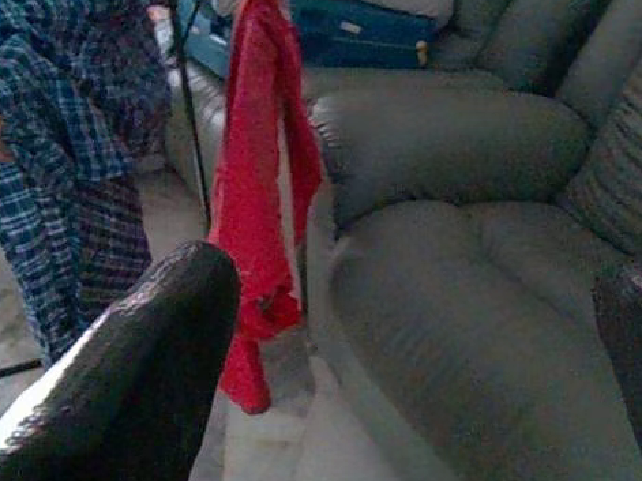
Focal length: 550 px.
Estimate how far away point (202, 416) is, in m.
0.085
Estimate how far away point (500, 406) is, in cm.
59.9
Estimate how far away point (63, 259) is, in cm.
51.0
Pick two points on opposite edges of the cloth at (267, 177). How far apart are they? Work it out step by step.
True span ≈ 49.8 cm
Edges: (239, 405), (287, 21)
Span in the image = sqrt((287 - 239)^2 + (405 - 21)^2) = 387 px
